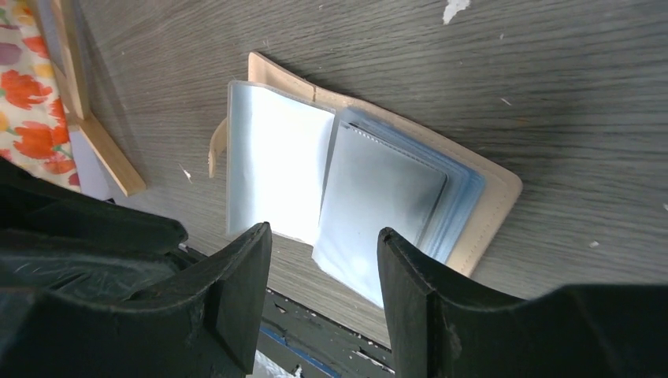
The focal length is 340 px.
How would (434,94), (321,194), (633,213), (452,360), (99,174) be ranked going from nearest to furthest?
(452,360), (633,213), (434,94), (321,194), (99,174)

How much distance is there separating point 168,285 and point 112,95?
0.38 m

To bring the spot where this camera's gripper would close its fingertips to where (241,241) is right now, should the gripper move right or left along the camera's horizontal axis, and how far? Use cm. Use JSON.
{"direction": "left", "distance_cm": 2.9}

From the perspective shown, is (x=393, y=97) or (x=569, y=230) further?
(x=393, y=97)

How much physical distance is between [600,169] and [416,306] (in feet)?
0.26

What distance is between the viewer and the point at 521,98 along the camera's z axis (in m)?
0.12

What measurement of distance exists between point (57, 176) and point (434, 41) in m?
0.37

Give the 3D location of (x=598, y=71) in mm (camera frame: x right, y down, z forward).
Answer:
(80, -36, 100)

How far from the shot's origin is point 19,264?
0.441ft

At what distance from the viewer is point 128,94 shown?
34.7cm

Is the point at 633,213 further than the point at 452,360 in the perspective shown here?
Yes

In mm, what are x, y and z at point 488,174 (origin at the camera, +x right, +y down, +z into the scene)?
(62, -7, 134)

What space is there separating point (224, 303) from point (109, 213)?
125mm

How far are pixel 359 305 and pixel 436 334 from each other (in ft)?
0.53

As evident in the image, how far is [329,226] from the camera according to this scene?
0.18 m

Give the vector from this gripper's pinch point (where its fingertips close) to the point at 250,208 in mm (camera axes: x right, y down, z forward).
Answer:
(-45, -9, 55)

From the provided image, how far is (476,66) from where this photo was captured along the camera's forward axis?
0.399ft

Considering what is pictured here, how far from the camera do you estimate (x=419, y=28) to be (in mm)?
129

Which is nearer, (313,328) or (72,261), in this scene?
(72,261)

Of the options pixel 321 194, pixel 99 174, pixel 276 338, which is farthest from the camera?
pixel 99 174

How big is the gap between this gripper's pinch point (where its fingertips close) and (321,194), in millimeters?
36

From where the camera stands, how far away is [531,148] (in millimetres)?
120

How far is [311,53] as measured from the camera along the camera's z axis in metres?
0.17

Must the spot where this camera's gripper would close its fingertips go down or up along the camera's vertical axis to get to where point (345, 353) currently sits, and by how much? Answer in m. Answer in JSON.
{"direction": "down", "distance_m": 0.106}

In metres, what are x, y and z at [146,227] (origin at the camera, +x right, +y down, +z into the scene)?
(-0.096, 0.018, 0.179)

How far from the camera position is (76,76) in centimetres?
39.6

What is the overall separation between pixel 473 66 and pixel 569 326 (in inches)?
4.26
